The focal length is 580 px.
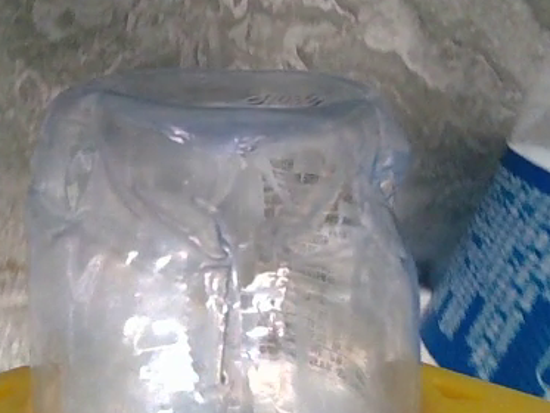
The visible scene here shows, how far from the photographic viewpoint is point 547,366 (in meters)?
0.090

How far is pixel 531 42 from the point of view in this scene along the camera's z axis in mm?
129

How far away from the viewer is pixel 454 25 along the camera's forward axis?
12.1 centimetres

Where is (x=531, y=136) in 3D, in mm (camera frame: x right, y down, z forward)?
(41, -12, 98)

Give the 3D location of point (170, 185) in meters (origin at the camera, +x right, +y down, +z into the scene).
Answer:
(-0.013, -0.003, 0.070)

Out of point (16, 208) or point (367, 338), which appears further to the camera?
point (16, 208)

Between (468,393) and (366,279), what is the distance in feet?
0.074

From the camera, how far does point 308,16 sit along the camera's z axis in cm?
10.9

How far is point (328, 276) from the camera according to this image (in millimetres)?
72

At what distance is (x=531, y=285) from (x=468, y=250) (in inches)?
0.56

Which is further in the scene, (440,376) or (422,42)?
(422,42)

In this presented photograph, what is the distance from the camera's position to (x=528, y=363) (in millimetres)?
92

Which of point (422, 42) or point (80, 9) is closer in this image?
point (80, 9)

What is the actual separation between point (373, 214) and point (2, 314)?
0.073 metres

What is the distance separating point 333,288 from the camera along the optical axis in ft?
0.237

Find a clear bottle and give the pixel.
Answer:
[227, 311]

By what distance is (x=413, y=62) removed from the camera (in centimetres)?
12.0
